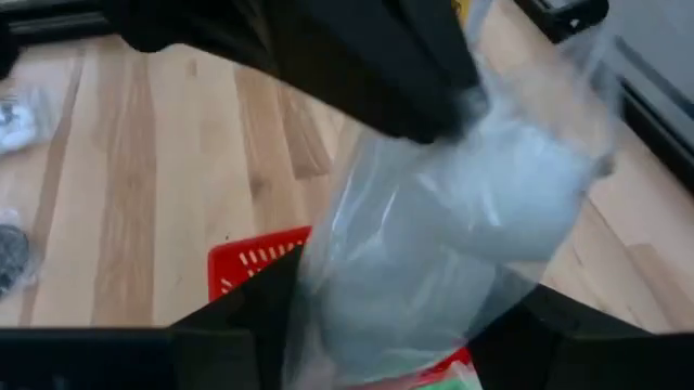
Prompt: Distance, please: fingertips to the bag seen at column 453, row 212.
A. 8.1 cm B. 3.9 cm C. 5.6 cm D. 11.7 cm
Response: C

